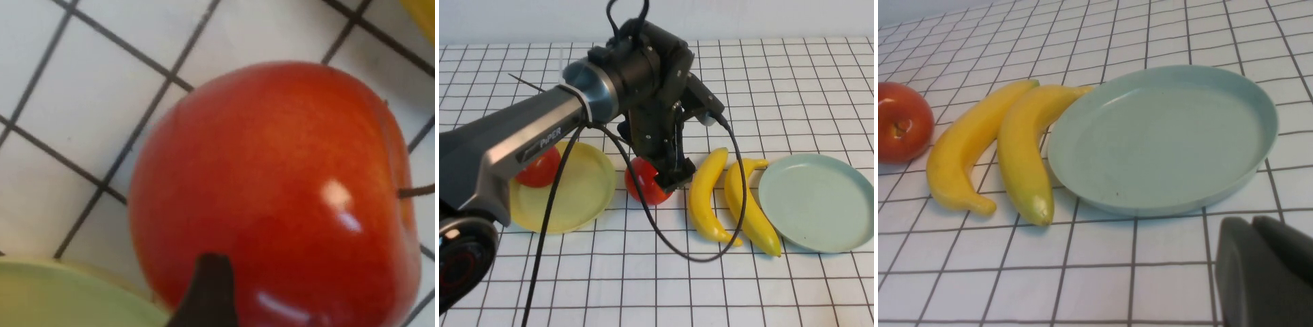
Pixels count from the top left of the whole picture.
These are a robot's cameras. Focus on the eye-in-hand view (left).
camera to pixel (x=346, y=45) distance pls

7.4in or so.

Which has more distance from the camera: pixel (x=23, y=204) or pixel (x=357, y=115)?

Pixel (x=23, y=204).

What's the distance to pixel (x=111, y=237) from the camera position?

It's 8.5in away.

